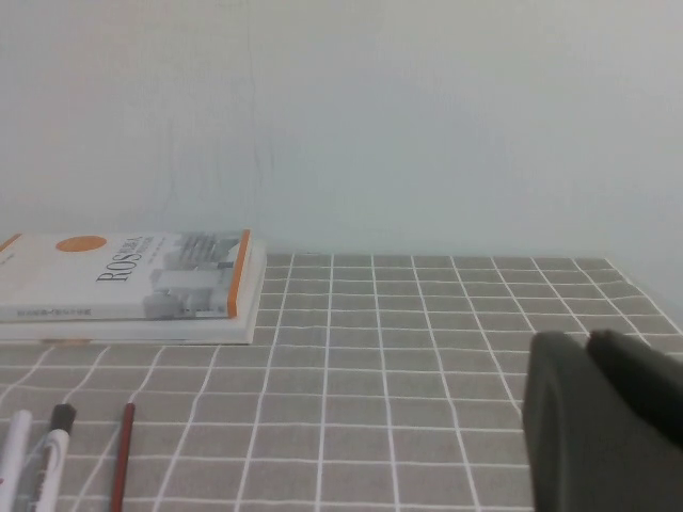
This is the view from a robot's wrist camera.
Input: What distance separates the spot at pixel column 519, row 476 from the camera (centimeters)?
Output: 41.3 cm
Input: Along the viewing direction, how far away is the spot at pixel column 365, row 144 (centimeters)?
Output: 73.1 cm
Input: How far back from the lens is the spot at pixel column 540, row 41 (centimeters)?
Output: 68.4 cm
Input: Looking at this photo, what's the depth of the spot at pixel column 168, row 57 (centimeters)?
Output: 69.6 cm
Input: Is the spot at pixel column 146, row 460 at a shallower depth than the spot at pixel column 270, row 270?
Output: Yep
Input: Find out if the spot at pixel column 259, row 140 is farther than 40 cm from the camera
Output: Yep
